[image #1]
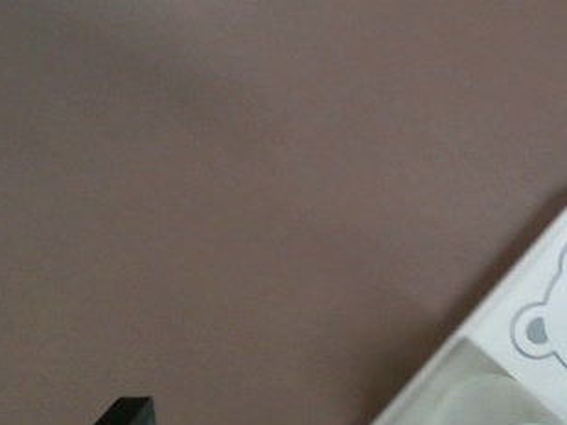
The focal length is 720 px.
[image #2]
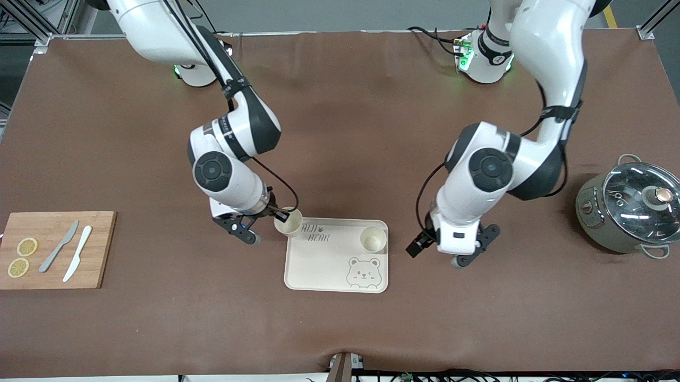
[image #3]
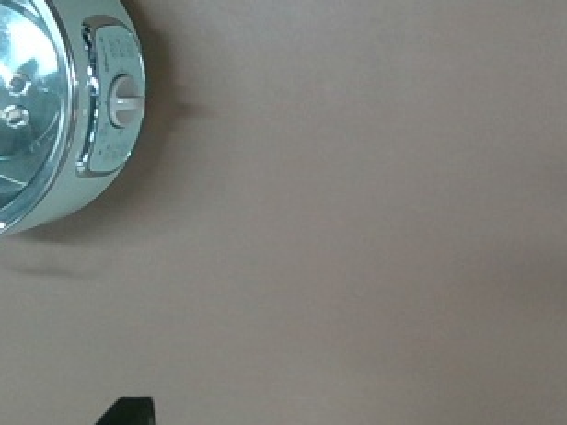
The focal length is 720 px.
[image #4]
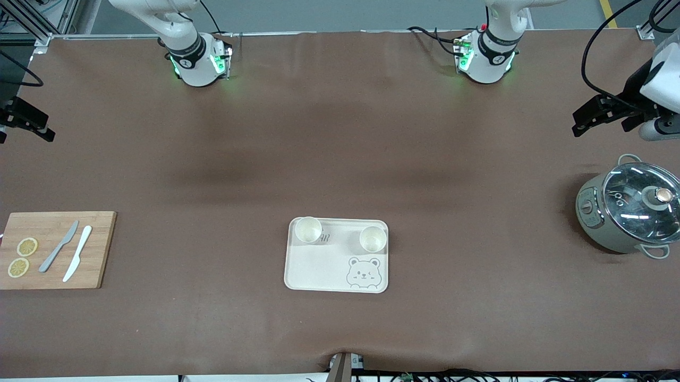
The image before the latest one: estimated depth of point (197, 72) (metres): 0.635
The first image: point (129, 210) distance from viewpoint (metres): 0.379
